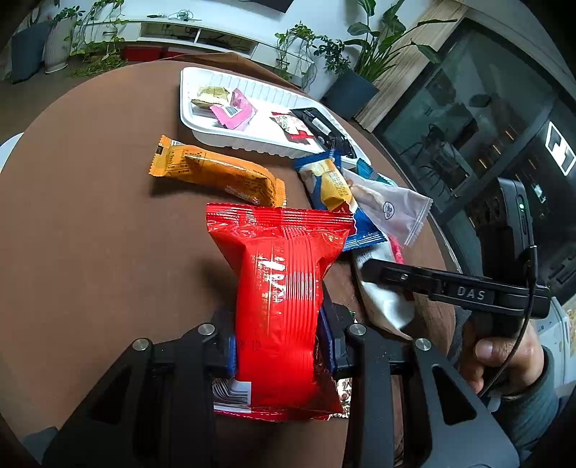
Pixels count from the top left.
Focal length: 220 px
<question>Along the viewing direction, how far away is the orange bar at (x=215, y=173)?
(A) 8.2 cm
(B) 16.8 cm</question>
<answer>B</answer>
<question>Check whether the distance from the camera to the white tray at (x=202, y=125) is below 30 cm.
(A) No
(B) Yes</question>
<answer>B</answer>
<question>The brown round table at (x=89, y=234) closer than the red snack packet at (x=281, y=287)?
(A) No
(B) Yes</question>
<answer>A</answer>
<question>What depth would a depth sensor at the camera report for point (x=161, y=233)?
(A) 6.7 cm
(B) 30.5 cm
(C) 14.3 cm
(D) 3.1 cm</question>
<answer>C</answer>
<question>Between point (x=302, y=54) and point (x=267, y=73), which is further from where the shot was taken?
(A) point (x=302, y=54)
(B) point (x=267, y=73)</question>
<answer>A</answer>
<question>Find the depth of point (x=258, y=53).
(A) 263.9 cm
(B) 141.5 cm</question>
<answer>B</answer>
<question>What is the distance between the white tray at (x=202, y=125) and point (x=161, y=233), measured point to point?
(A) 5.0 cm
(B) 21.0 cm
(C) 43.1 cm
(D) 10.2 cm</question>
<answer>D</answer>
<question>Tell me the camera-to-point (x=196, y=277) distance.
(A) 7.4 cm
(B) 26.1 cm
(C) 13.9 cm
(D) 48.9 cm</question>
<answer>C</answer>
